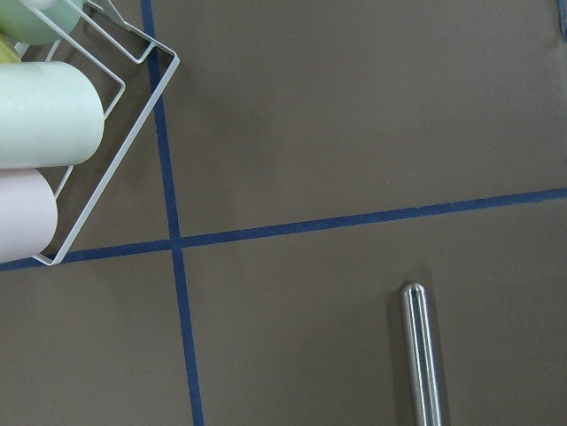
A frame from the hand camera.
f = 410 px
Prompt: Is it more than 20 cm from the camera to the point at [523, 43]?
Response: Yes.

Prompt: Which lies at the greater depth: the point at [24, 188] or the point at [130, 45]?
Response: That would be the point at [130, 45].

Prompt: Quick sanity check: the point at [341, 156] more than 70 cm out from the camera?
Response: No.

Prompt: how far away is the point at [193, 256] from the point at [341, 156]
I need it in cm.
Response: Best guess: 17.5 cm.

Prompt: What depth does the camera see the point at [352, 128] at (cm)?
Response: About 39.9 cm.

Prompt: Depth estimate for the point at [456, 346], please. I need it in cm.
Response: That's 40.6 cm.

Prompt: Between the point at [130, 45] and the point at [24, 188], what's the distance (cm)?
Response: It's about 18.2 cm.

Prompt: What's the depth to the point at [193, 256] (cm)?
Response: Approximately 40.6 cm.

